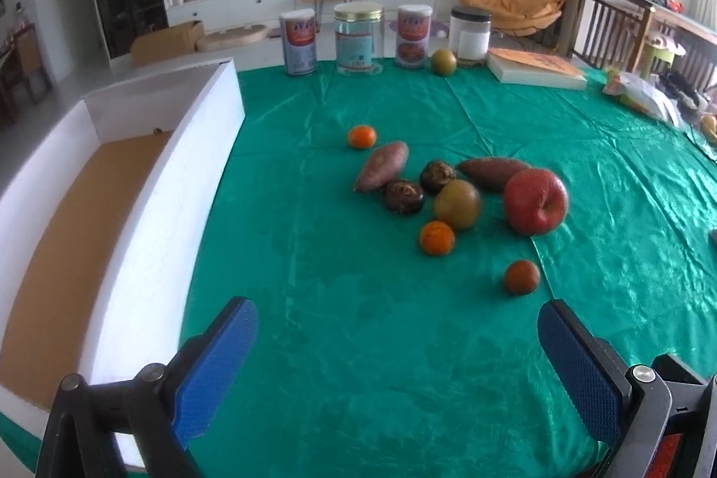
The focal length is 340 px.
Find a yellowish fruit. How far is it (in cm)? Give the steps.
Location: (459, 203)
Edges: (439, 192), (478, 216)
Span in pixels = √((478 - 439)² + (216 - 192)²) = 46 px
Real span ≈ 4.4 cm
Depth = focal length · real span / span in pixels = 340 · 4.4 / 46 = 32.5 cm
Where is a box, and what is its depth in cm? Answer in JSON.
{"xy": [173, 41], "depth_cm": 203.9}
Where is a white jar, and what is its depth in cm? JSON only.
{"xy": [469, 24], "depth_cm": 58.0}
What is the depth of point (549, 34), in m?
2.280
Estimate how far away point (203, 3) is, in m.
2.154
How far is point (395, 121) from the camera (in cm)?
47.7
